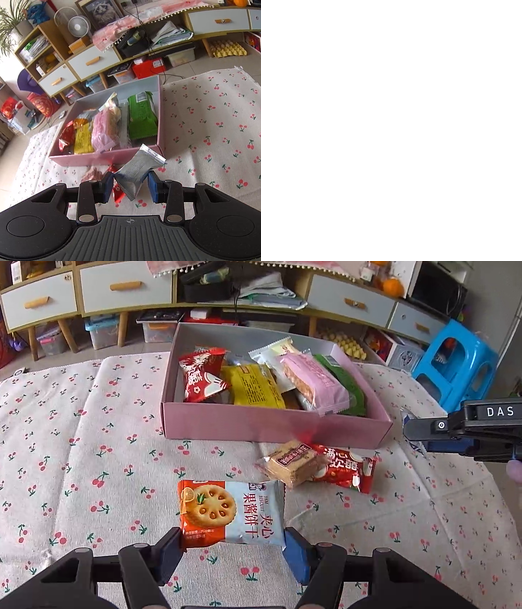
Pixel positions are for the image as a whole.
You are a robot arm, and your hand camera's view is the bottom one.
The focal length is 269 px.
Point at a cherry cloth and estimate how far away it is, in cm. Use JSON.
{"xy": [55, 461], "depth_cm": 22.6}
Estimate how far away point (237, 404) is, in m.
0.230
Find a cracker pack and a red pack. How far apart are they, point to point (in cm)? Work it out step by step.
Cracker pack: pixel (292, 461), depth ≈ 22.7 cm
Red pack: pixel (346, 470), depth ≈ 23.2 cm
Difference across the image ≈ 5.4 cm
Depth difference = 23.2 - 22.7 = 0.5 cm
Straight-line distance = √(difference across the image² + depth difference²) = √(5.4² + 0.5²) = 5.4 cm
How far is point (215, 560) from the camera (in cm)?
19.0
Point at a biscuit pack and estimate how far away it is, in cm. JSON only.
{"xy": [231, 513], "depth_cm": 13.9}
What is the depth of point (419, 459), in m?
0.294
